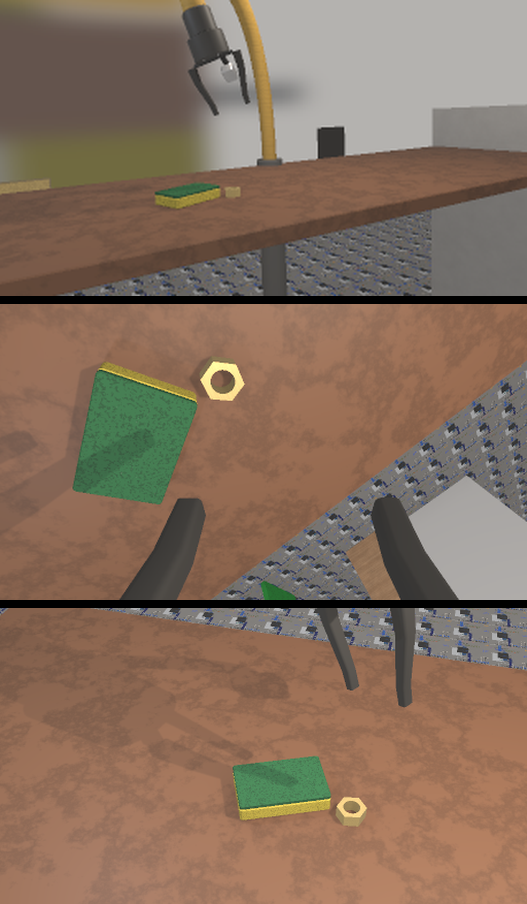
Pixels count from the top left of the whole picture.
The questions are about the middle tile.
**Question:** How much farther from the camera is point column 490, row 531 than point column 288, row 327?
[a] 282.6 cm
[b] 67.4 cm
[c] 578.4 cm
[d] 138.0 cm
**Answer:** d

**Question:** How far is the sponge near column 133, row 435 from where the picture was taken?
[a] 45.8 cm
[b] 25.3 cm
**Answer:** b

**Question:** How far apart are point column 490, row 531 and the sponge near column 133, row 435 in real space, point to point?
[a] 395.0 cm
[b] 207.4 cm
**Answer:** b

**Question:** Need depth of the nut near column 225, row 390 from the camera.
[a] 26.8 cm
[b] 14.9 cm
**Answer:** a

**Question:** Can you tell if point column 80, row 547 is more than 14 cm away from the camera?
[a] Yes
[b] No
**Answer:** a

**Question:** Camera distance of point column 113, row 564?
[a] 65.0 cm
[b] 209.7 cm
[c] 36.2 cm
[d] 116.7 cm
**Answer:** c

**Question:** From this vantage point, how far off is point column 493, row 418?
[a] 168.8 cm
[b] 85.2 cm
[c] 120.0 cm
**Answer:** a

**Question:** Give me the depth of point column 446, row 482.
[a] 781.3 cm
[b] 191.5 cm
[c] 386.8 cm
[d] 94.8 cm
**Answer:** b

